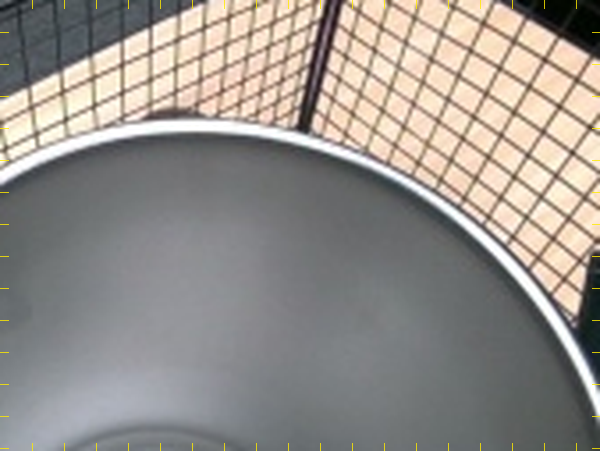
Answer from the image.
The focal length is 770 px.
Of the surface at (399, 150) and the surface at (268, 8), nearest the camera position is the surface at (399, 150).
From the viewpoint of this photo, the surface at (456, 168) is 44 cm away.
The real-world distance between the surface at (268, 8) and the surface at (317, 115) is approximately 10 cm.
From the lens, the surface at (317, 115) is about 46 cm away.
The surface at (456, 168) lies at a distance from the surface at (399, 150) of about 3 cm.
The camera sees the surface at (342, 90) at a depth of 47 cm.
